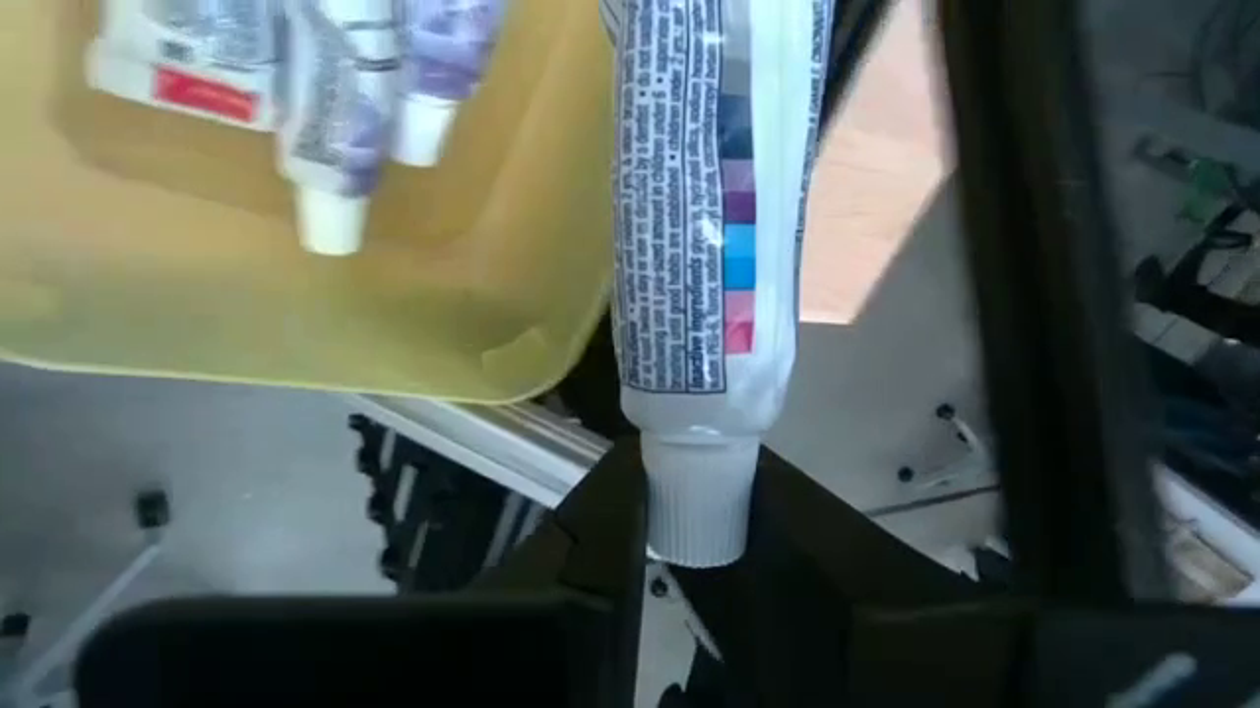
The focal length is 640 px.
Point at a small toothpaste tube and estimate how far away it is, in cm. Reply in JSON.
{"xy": [343, 30], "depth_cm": 15.0}
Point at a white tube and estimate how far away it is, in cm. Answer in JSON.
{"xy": [182, 52], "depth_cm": 14.4}
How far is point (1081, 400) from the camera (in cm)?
10.6
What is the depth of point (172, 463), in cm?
125.1
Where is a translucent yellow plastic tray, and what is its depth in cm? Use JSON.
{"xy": [132, 187], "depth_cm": 15.8}
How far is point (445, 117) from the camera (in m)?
0.173
